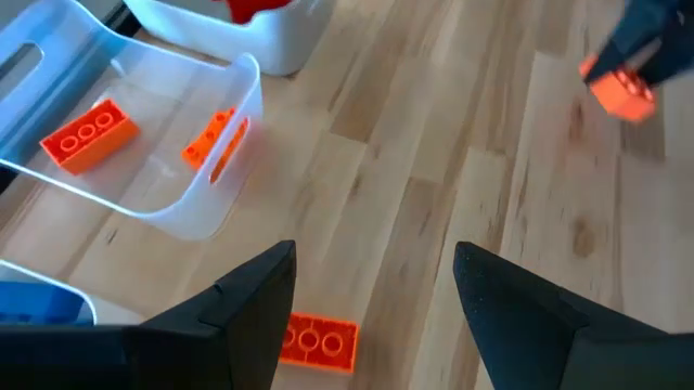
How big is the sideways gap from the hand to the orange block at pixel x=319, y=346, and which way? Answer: left by 31mm
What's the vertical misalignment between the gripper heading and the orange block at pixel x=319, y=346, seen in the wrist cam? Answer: down by 118mm
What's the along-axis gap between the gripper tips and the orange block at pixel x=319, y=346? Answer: around 90mm
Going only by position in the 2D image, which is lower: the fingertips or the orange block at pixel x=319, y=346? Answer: the orange block at pixel x=319, y=346
